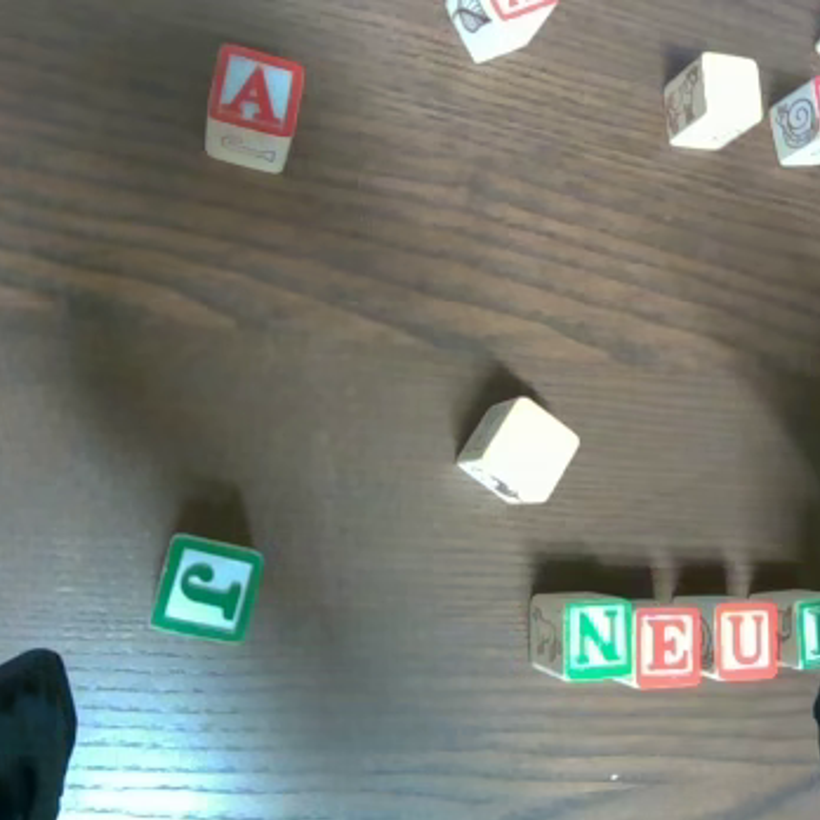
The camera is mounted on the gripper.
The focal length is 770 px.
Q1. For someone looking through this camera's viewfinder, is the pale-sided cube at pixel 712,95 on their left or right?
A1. right

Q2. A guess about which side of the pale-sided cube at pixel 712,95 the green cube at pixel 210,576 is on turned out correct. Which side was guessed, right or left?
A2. left

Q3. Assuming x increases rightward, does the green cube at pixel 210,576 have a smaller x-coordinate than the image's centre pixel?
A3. yes

